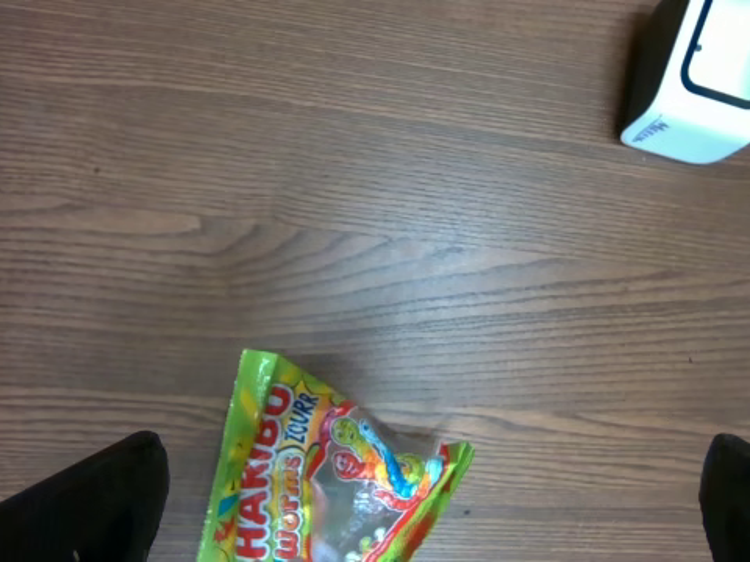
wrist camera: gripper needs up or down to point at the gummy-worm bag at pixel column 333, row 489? Down.
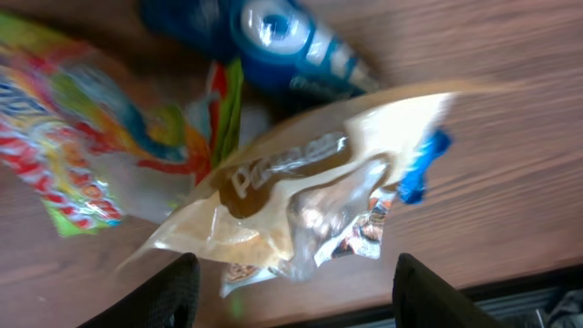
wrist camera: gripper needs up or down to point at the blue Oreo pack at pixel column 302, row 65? Up.
